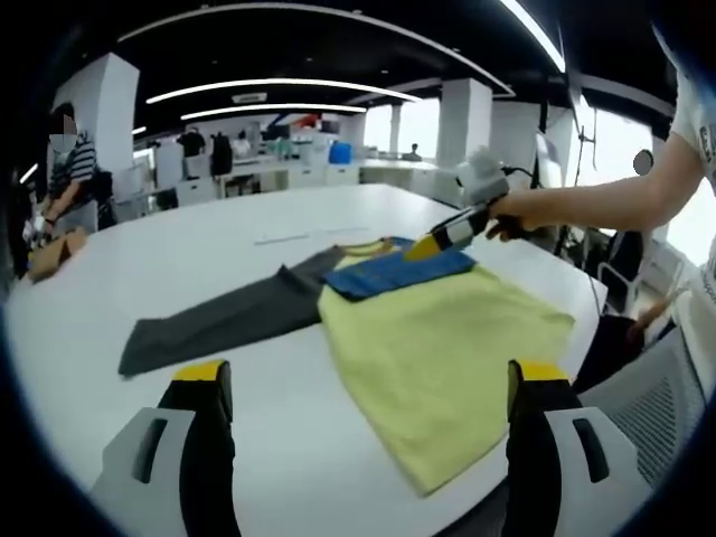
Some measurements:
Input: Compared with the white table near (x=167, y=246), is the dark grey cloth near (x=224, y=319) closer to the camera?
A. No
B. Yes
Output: B. Yes
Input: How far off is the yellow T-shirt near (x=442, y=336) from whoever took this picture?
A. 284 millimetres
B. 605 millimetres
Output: A. 284 millimetres
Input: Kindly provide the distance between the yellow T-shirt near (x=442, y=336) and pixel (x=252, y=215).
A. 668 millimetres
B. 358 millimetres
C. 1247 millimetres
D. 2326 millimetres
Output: A. 668 millimetres
